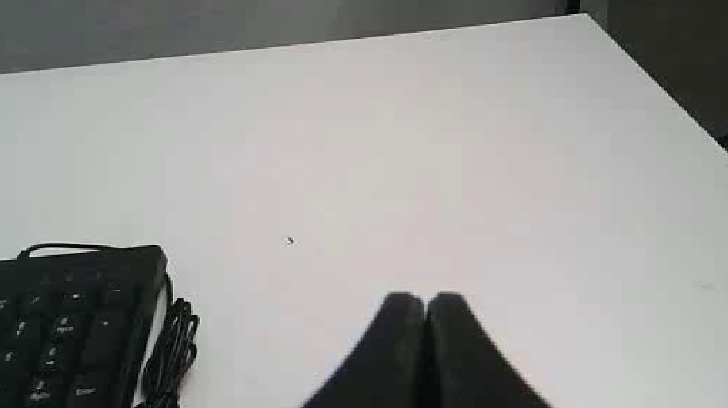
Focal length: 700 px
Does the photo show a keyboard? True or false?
true
